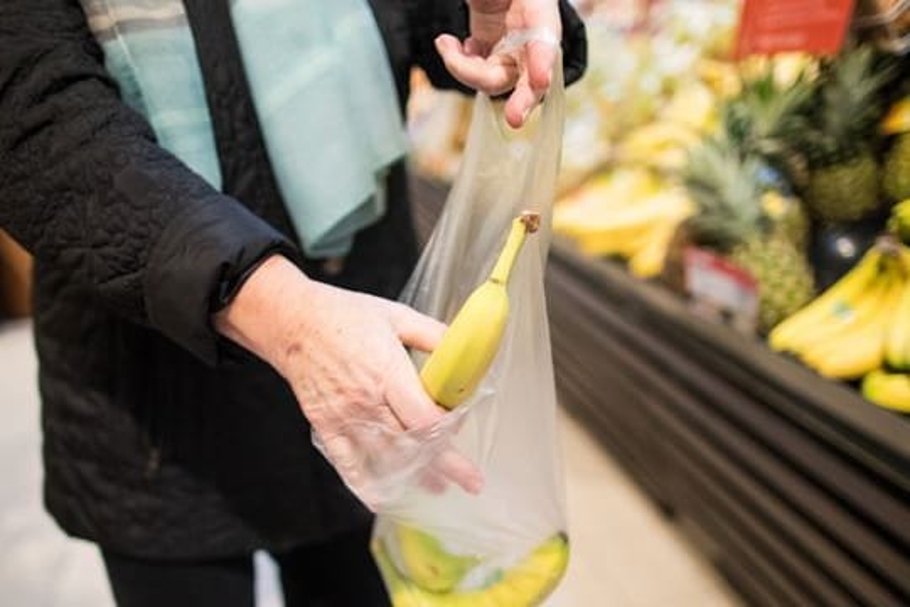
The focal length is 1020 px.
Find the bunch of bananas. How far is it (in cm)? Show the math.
Pixel: (626, 218)
Edges: (553, 216), (688, 216)
Span in the image = 688 - 553 = 135 px
Actual span: about 23.5 cm
Depth = focal length * actual span / span in the image = 1020 * 23.5 / 135 = 177.6 cm
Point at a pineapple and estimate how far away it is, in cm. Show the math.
Pixel: (745, 230)
Edges: (698, 149), (794, 311)
Span in the image = sqrt((794 - 698)^2 + (311 - 149)^2) = 188 px
Actual span: about 25.5 cm
Depth = focal length * actual span / span in the image = 1020 * 25.5 / 188 = 138.4 cm
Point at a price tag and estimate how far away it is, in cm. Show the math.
Pixel: (722, 285)
Edges: (686, 255), (757, 317)
Span in the image = sqrt((757 - 686)^2 + (317 - 255)^2) = 94 px
Actual span: about 12.7 cm
Depth = focal length * actual span / span in the image = 1020 * 12.7 / 94 = 137.8 cm
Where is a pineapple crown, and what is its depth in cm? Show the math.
Pixel: (725, 194)
Edges: (713, 139), (735, 245)
Span in the image = sqrt((735 - 713)^2 + (245 - 139)^2) = 108 px
Actual span: about 14.9 cm
Depth = focal length * actual span / span in the image = 1020 * 14.9 / 108 = 140.7 cm
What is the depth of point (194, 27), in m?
0.820
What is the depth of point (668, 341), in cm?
150.1
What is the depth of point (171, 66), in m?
0.814
